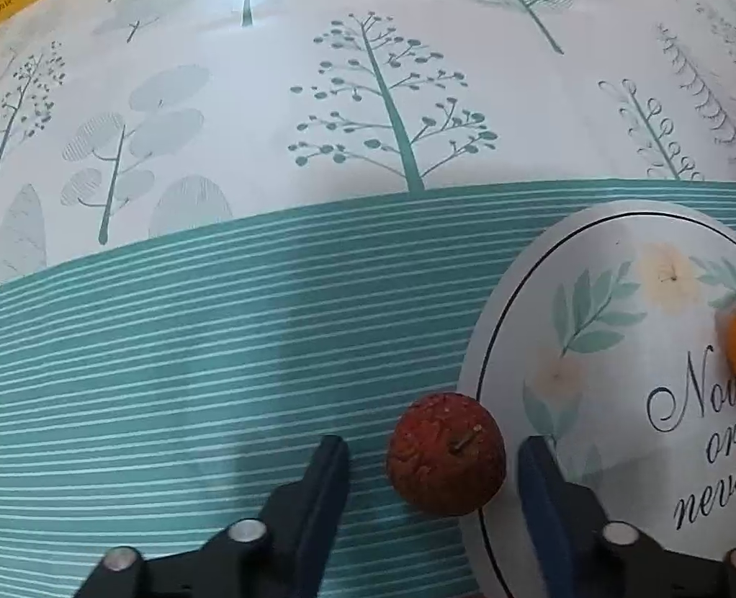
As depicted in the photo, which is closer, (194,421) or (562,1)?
(194,421)

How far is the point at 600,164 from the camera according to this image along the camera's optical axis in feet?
0.551

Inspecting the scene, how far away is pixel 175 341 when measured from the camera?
0.465ft

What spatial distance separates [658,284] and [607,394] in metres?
0.053

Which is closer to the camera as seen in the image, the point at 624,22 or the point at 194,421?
the point at 194,421

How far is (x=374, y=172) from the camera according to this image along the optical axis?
165 millimetres

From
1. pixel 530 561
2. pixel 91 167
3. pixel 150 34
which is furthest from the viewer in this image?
pixel 150 34

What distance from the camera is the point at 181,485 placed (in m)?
0.124

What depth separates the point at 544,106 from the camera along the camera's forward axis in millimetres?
180

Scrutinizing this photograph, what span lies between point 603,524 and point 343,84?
0.191 meters

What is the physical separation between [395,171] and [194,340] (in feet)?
0.314

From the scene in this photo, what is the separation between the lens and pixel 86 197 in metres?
0.167

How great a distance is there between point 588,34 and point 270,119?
19.1 centimetres

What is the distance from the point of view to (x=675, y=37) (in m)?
0.219

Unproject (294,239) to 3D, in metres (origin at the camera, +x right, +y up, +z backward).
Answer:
(-0.026, 0.021, -0.154)

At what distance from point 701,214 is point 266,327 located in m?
0.193

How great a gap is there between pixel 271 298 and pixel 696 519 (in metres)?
0.172

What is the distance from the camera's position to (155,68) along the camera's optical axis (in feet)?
0.647

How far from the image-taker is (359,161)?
6.57 inches

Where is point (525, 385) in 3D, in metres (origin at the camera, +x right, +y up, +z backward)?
(0.050, -0.028, -0.134)

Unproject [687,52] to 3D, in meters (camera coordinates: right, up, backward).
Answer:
(0.210, 0.179, -0.212)

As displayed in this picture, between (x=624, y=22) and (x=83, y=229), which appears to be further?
(x=624, y=22)

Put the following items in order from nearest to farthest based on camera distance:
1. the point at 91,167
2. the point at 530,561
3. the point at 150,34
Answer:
the point at 530,561 < the point at 91,167 < the point at 150,34
